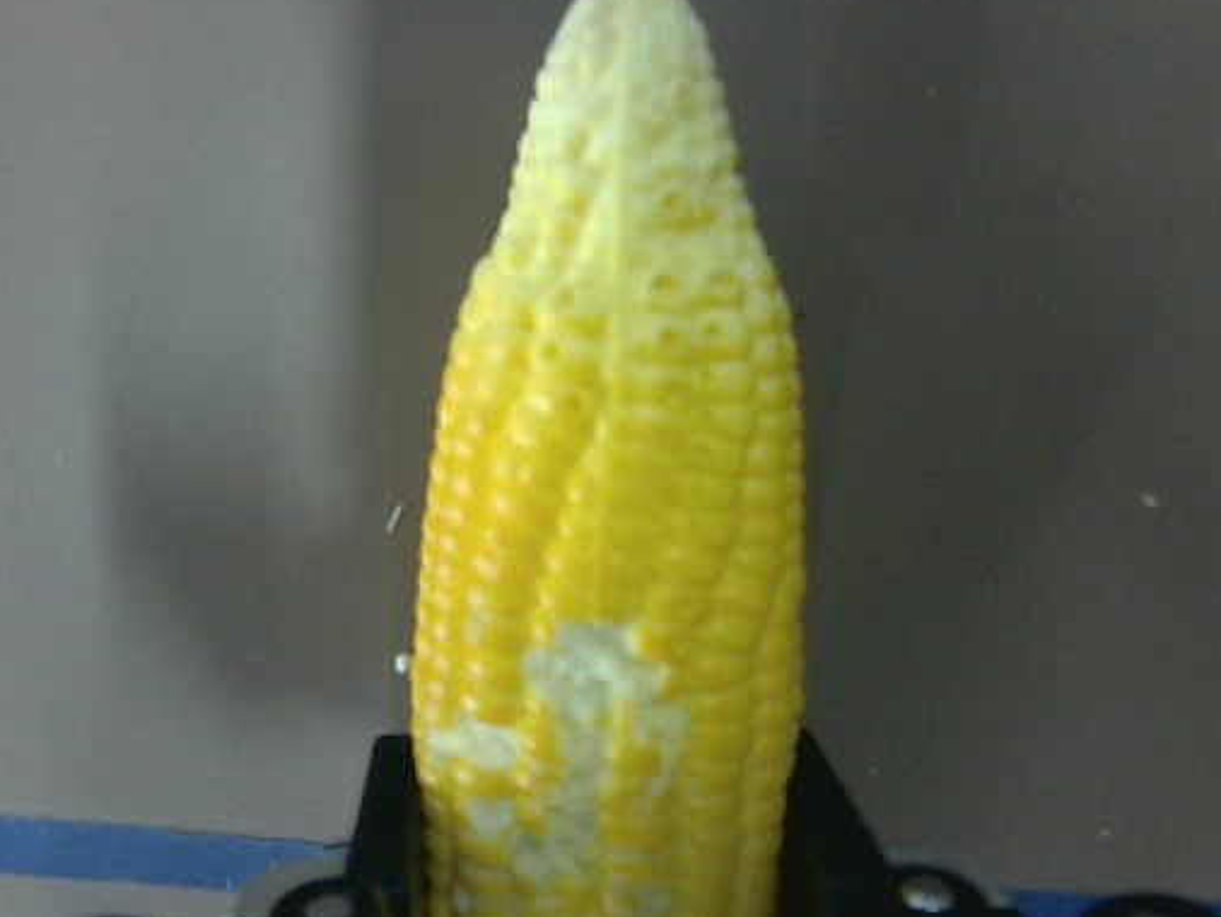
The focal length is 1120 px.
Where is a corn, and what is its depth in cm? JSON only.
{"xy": [606, 662], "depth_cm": 12.3}
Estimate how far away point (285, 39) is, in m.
0.16
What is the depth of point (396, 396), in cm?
16.9
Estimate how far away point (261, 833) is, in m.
0.18
